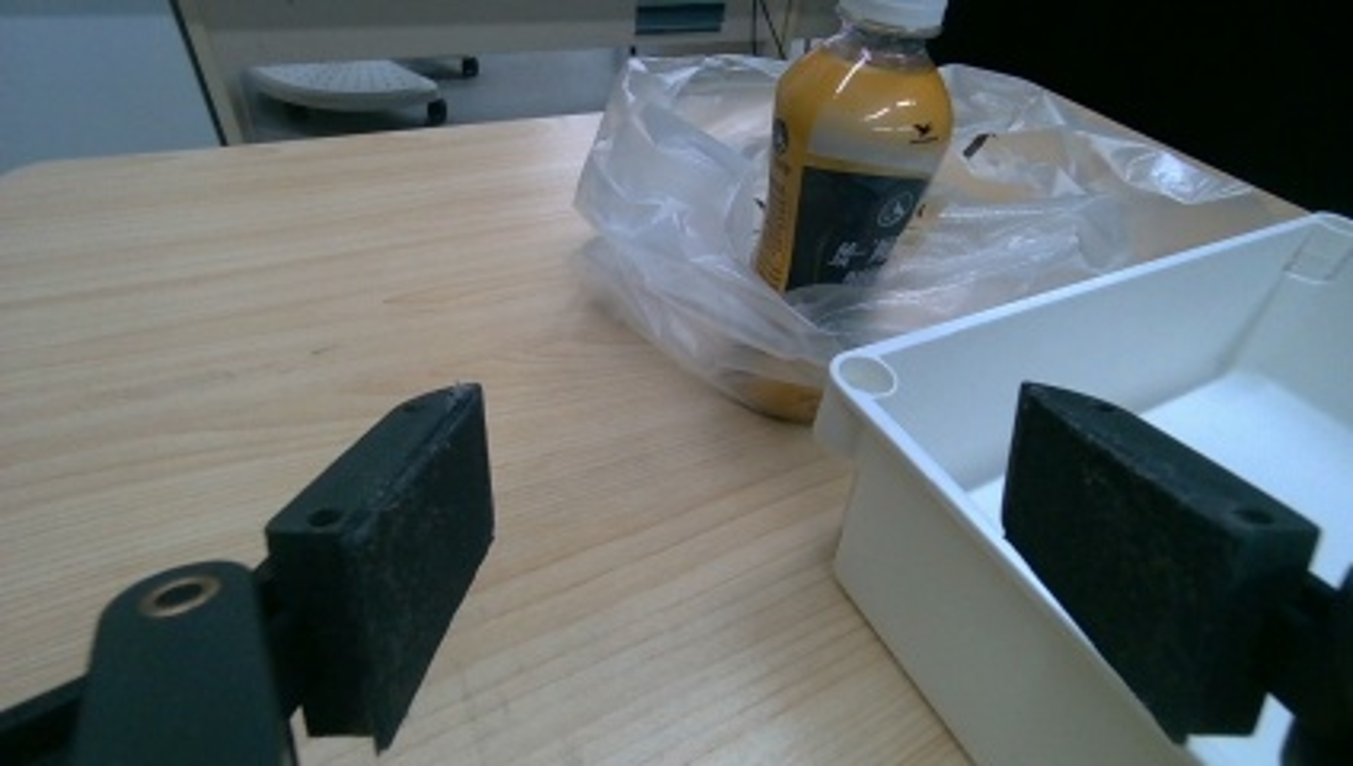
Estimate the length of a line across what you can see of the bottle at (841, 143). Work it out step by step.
Physical size ≈ 5.2 cm
Opposite edges: (774, 135), (938, 156)
Apparent size = √((938 - 774)² + (156 - 135)²) = 165 px
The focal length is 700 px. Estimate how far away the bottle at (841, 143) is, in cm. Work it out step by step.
Depth = focal length × physical size / apparent size = 700 × 5.2 / 165 = 22.1 cm
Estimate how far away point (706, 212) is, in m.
0.264
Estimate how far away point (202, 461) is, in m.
0.242
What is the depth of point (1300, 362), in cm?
32.8
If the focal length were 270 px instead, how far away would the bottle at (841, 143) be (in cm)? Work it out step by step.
Depth = focal length × physical size / apparent size = 270 × 5.2 / 165 = 8.5 cm
